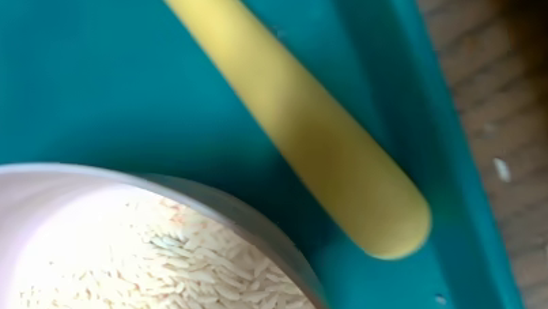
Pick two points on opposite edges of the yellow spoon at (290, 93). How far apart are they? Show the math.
Actual size ≈ 1.8 cm
Edge pixels: (259, 122), (312, 74)
Size in the image = sqrt((312 - 259)^2 + (122 - 74)^2) = 72 px
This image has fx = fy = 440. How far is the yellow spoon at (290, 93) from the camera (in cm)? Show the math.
Depth = focal length * actual size / size in the image = 440 * 1.8 / 72 = 11.0 cm
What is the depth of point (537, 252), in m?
0.124
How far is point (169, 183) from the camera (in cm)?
11.3
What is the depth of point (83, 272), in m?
0.126
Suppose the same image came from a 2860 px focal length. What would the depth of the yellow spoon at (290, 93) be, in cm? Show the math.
Depth = focal length * actual size / size in the image = 2860 * 1.8 / 72 = 71.5 cm
